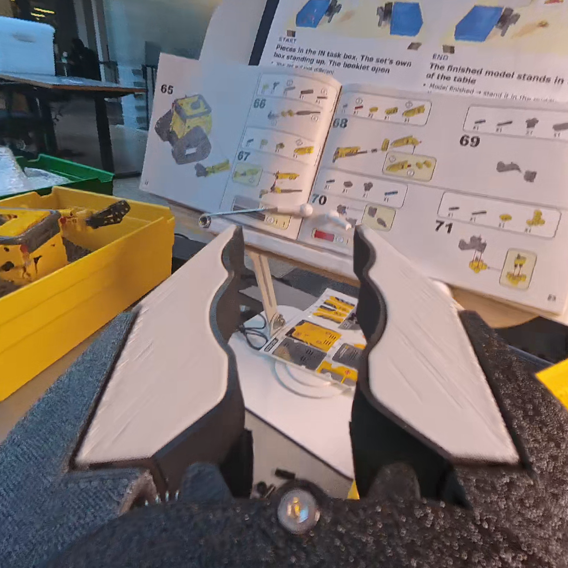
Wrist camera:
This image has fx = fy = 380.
How far does the spot at [548, 403] lie from the point of view of this shot? Roughly is fine.
Answer: Around 7 centimetres
farther from camera: the spot at [131, 521] than the spot at [530, 303]? Reply YES or NO.
Answer: NO
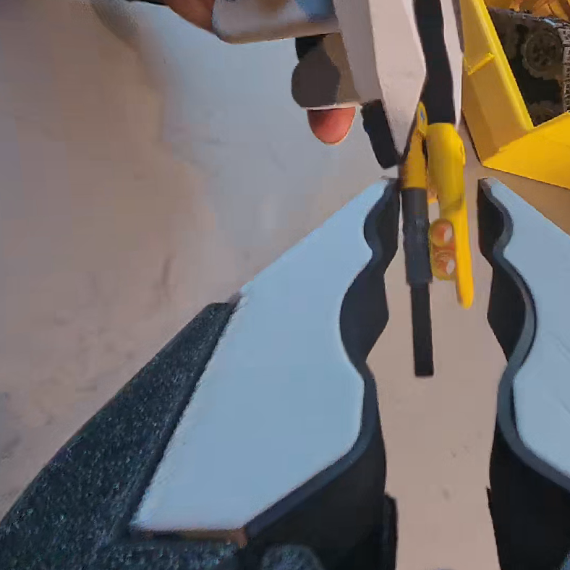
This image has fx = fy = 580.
How far does the spot at [161, 484] lie from the point of view of this shot? Roughly is fine.
Answer: Around 8 centimetres
farther from camera: the spot at [136, 260] than the spot at [148, 371]? Reply YES or NO.
Answer: YES
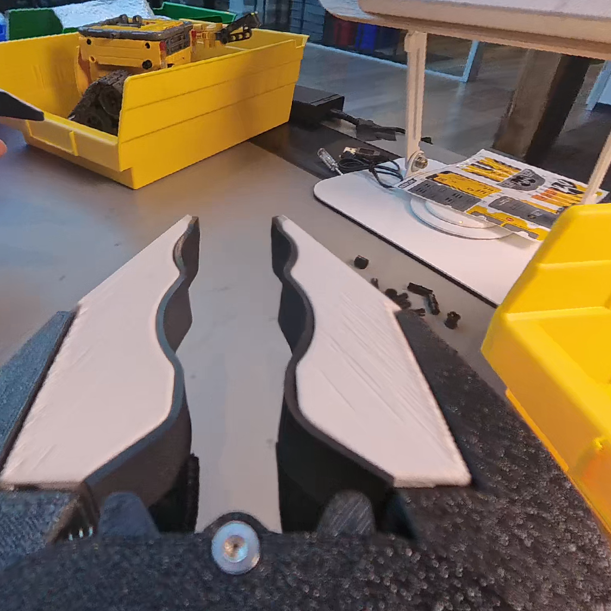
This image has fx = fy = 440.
How far does the spot at [139, 595] lie from the point of view of this shot? Roughly is fine.
Answer: Around 5 centimetres
farther from camera: the spot at [547, 225] than the spot at [566, 111]? Reply YES or NO.
Answer: NO
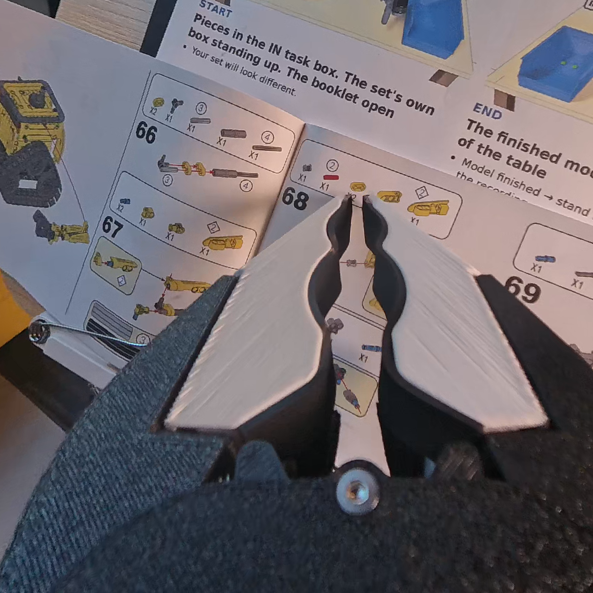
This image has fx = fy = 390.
How far does the spot at [503, 393] lie from the point of view of this shot? Roughly is fine.
Answer: Around 7 centimetres
farther from camera: the spot at [161, 280] than the spot at [426, 332]? Reply YES or NO.
Answer: YES
